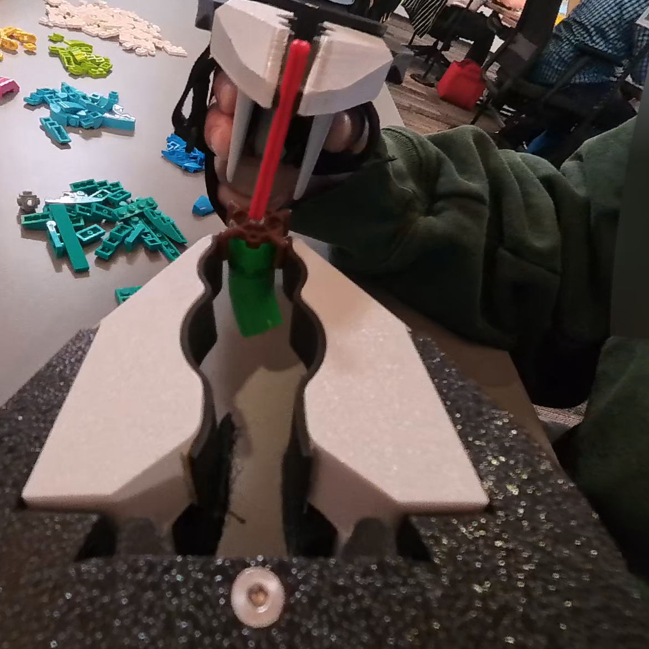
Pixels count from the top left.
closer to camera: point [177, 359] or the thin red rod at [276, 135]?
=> point [177, 359]
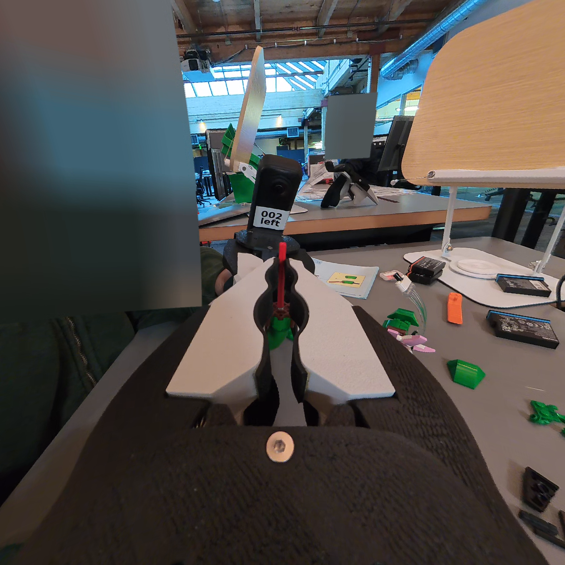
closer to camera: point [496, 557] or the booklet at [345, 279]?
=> point [496, 557]
